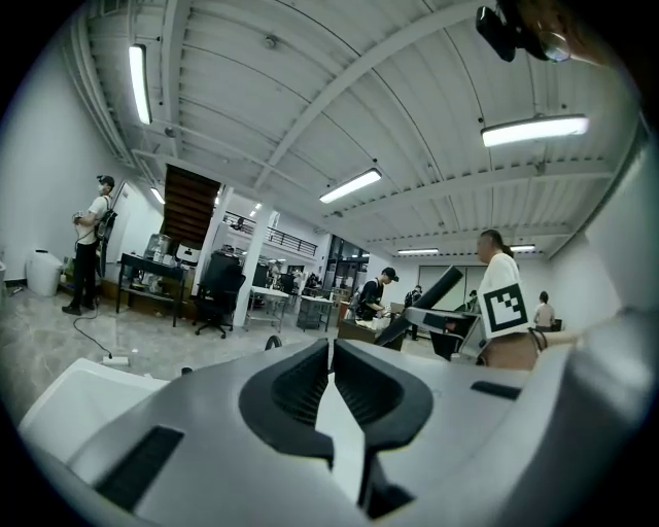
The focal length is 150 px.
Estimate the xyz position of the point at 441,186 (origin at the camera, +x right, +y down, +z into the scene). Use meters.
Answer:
(1.710, -1.149, 1.918)

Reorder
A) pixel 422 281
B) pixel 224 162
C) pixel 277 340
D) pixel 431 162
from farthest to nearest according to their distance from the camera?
1. pixel 422 281
2. pixel 224 162
3. pixel 431 162
4. pixel 277 340

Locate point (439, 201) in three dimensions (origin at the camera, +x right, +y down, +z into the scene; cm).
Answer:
(201.8, -111.8, 237.8)

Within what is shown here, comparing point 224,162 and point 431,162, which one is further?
point 224,162

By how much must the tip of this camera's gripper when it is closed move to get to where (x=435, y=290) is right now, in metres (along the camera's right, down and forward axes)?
(0.171, -0.006, 0.119)

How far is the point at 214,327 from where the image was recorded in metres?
2.21

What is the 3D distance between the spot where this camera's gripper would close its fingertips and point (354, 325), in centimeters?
161.1

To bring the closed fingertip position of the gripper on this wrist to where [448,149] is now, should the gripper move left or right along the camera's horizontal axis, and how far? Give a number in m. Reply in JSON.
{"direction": "right", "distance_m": 1.476}

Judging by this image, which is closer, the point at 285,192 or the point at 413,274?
the point at 285,192

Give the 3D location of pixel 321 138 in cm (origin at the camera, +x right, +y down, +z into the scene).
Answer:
(-8.5, -165.1, 174.6)

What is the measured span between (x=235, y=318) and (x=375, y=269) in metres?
4.14

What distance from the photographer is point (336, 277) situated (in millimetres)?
5079

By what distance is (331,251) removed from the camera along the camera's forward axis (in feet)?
18.04

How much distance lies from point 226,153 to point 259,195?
3.493ft

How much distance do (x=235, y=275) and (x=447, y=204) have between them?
4.09 meters

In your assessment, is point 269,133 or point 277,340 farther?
point 269,133

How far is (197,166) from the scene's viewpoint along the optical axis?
214.2 cm

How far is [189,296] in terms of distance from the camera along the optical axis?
2.32m

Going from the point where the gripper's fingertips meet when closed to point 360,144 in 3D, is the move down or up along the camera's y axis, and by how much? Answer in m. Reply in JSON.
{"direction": "up", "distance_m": 1.603}

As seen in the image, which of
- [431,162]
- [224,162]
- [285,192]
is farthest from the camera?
[285,192]

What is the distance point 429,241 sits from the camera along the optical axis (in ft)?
12.22

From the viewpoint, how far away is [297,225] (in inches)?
231.54

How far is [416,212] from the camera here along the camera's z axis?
2940 millimetres

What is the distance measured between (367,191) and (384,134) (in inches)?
48.82

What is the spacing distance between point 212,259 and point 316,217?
264.2cm

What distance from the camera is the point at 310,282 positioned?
5154 mm

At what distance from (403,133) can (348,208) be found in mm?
2107
